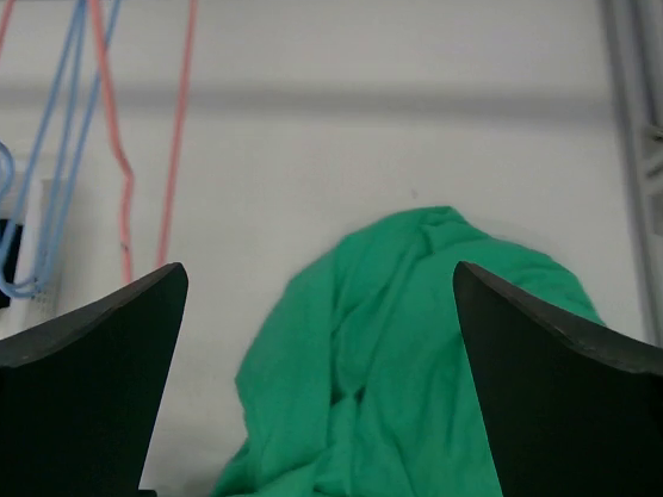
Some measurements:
- How far is the green cloth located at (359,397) from where the fingertips are?
[A] 658 millimeters
[B] 200 millimeters
[C] 363 millimeters
[D] 1192 millimeters
- [C] 363 millimeters
